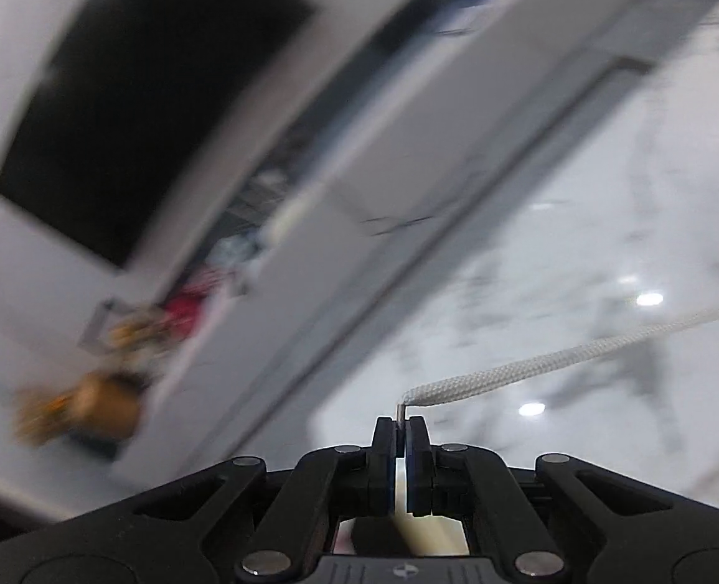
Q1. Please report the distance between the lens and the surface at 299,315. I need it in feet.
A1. Around 5.6 feet.

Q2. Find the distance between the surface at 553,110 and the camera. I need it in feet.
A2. Around 4.2 feet.

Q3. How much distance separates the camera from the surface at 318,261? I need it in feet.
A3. Around 5.3 feet.

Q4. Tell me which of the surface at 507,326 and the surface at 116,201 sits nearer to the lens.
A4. The surface at 507,326.

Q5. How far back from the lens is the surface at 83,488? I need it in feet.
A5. Around 6.5 feet.

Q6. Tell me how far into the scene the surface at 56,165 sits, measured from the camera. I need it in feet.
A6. Around 4.4 feet.

